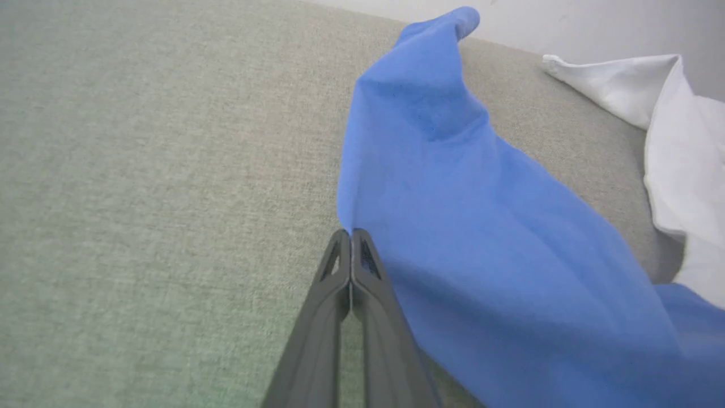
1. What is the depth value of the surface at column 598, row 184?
16.5 cm.
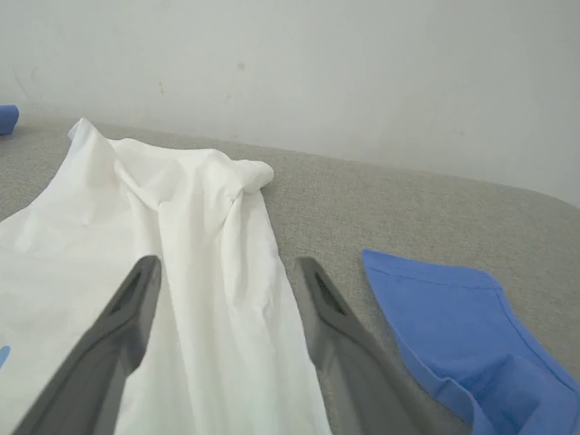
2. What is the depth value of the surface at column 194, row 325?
19.7 cm.
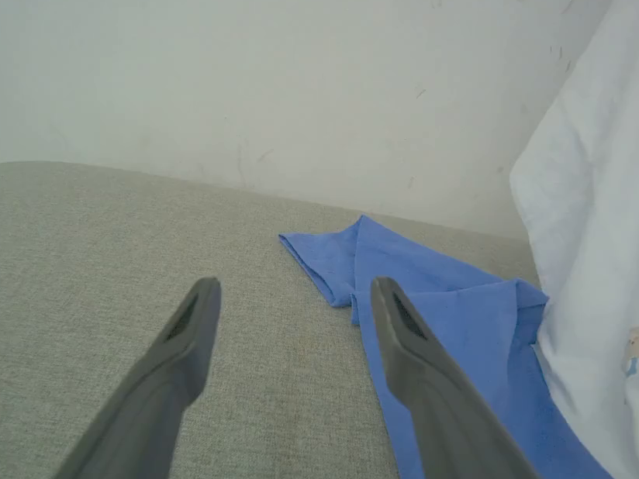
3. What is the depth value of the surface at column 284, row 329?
24.8 cm.
